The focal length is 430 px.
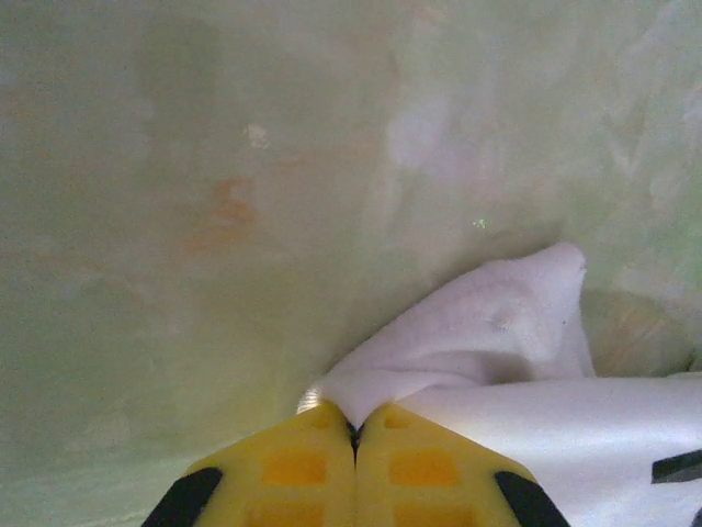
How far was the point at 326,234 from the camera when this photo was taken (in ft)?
0.28

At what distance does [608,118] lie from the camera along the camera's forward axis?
0.11m

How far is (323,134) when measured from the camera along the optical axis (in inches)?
3.01

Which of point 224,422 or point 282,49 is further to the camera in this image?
point 224,422

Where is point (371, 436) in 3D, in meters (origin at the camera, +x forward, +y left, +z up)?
(0.073, -0.003, -0.029)

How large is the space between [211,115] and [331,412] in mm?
57

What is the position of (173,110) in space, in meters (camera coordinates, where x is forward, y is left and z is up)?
(0.065, 0.027, 0.023)

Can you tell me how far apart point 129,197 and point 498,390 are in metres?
0.09

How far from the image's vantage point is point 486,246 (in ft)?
0.34

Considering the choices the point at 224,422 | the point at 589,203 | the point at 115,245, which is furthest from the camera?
the point at 589,203

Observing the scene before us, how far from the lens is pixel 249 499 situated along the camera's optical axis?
0.06 meters

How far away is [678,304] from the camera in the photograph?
6.41 inches

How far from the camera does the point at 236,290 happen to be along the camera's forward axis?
3.13 inches

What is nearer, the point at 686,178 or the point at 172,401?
the point at 172,401

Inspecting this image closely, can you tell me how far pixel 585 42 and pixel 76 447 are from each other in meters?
0.13

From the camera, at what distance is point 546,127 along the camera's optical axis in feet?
0.33

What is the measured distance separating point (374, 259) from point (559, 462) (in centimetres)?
7.9

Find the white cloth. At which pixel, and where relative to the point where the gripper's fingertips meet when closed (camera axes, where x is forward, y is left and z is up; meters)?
(483,329), offset (0.010, -0.031, 0.014)
